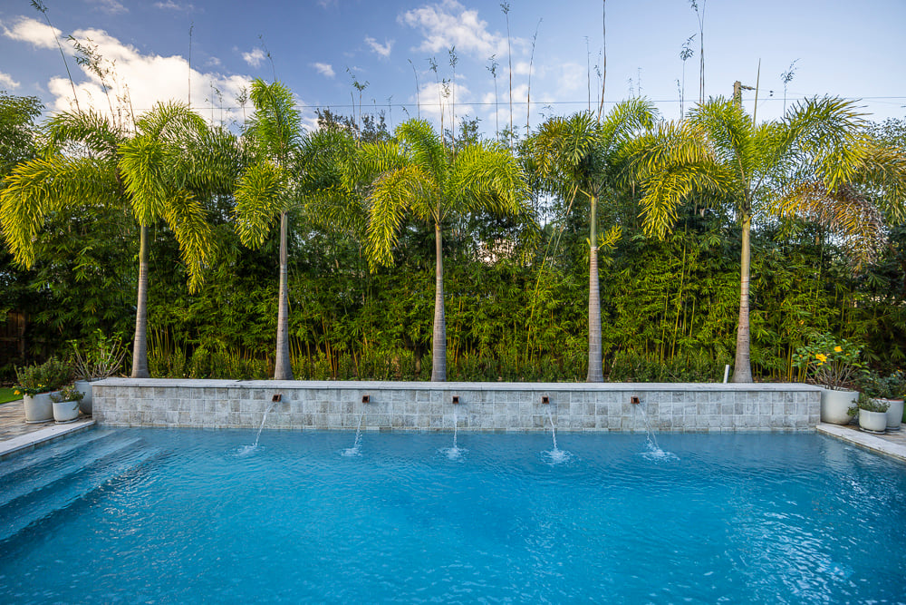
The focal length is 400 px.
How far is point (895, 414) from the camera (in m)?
4.738
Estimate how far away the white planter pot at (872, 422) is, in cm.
466.4
